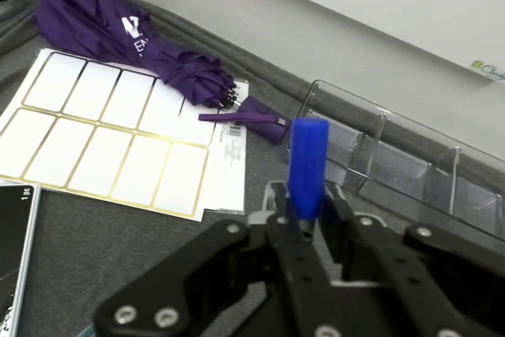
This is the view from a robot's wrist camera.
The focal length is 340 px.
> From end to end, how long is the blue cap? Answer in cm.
4.7 cm
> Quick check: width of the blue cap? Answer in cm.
1.7 cm
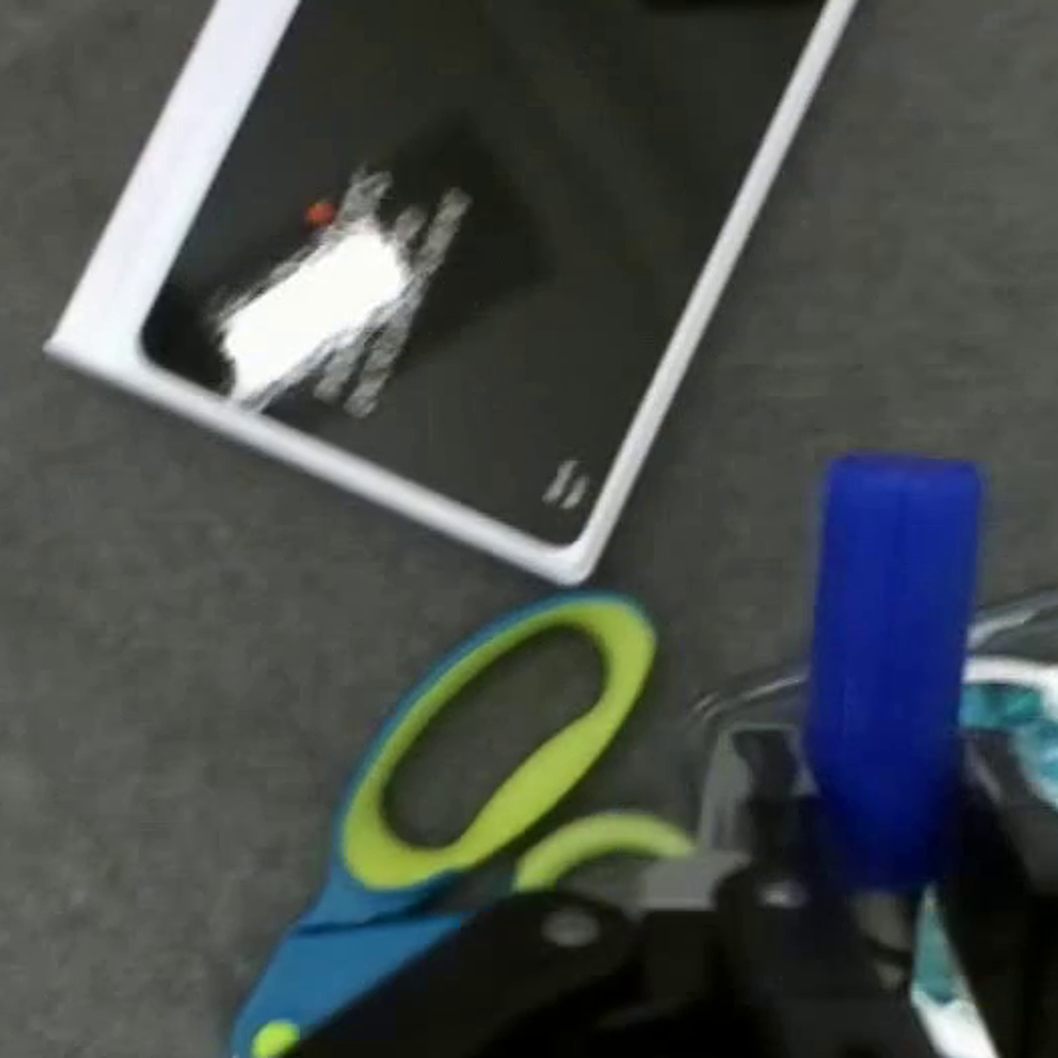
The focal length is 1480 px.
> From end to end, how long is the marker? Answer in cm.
4.7 cm
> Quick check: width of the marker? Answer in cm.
1.7 cm
